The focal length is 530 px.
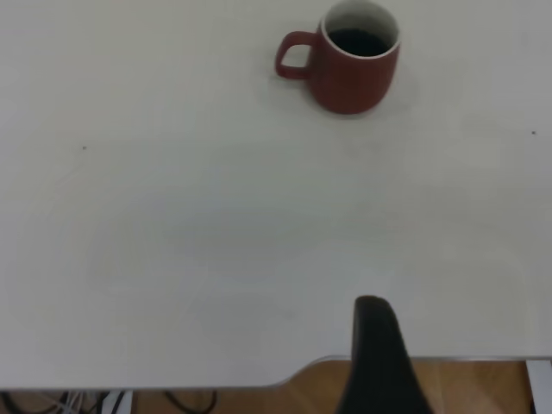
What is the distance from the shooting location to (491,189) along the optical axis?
538 millimetres

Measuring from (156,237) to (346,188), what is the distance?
0.19 m

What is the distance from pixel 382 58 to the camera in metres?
0.50

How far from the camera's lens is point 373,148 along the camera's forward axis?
0.55 m

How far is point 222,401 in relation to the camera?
1.36 metres

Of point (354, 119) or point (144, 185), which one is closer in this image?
point (144, 185)

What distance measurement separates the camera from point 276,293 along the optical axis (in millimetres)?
475

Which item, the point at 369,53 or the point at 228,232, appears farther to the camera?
the point at 369,53

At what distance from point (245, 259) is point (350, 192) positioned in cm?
12.6

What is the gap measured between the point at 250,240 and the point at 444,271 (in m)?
0.18

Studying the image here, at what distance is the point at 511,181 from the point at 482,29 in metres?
0.21

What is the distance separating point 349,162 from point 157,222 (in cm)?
20.1

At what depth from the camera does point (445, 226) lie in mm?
516

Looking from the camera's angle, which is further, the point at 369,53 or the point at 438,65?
the point at 438,65

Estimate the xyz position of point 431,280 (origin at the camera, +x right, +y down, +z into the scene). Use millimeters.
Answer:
(139, 63, 491)

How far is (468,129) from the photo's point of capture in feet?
1.87

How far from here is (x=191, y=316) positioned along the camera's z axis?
462mm

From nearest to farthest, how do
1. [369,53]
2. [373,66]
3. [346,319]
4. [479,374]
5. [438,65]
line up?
1. [346,319]
2. [373,66]
3. [369,53]
4. [438,65]
5. [479,374]

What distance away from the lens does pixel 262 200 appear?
51.5cm

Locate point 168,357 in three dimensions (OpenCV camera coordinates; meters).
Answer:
(-0.095, 0.121, 0.446)

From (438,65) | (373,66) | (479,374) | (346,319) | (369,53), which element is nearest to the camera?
(346,319)

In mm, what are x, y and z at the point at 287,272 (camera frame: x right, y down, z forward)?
(5, 55, 485)

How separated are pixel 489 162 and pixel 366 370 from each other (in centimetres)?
51.0
